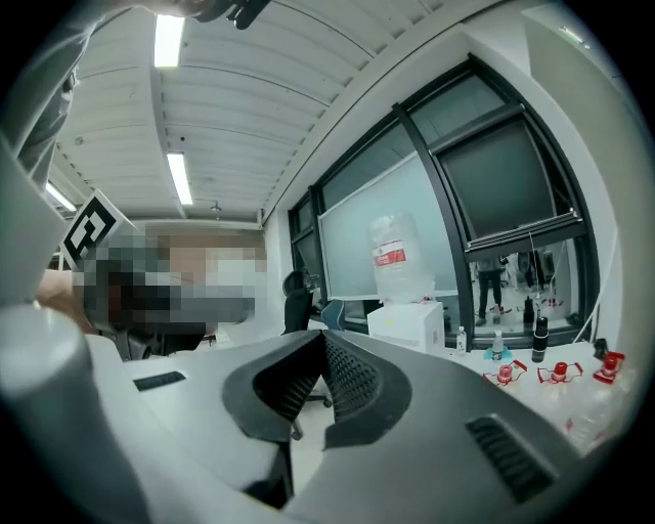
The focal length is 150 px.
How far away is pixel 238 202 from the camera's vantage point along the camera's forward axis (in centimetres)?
292.0

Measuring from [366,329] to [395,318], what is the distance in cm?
113.8

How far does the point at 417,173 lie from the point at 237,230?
145.05 inches

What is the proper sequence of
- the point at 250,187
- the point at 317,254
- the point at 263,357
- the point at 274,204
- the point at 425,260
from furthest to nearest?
the point at 274,204, the point at 250,187, the point at 317,254, the point at 425,260, the point at 263,357

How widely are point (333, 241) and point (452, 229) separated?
4.765 ft

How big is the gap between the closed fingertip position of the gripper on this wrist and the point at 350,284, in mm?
1789

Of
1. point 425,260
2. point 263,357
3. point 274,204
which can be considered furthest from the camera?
point 274,204

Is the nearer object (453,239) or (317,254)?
(453,239)

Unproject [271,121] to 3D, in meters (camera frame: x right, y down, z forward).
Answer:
(-0.625, -1.586, 1.387)

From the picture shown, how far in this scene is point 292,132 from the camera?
1.615m

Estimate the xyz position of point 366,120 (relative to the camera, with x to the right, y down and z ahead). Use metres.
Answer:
(0.437, -1.453, 1.279)

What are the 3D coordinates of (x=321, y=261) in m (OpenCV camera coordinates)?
(-0.055, 0.057, 2.247)

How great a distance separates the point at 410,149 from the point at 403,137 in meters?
0.189

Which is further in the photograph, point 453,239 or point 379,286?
point 453,239

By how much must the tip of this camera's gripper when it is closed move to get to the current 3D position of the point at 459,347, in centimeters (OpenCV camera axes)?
(86.7, 52.7, 61.7)

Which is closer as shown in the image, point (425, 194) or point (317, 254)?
point (425, 194)

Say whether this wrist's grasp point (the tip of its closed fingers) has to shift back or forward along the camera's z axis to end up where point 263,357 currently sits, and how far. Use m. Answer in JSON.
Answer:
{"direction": "back", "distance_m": 0.043}

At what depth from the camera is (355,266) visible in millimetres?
1771

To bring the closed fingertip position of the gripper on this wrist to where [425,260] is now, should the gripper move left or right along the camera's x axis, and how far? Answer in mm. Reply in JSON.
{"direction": "right", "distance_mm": 480}

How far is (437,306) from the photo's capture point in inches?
24.09

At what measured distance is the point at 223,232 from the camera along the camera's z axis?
3189 mm

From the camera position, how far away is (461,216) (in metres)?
0.834

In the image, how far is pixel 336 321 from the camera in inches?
53.20

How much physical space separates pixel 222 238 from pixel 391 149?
362.4cm

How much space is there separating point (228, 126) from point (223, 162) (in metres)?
0.641

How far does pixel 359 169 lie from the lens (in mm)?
1729

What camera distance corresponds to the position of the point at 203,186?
213.2cm
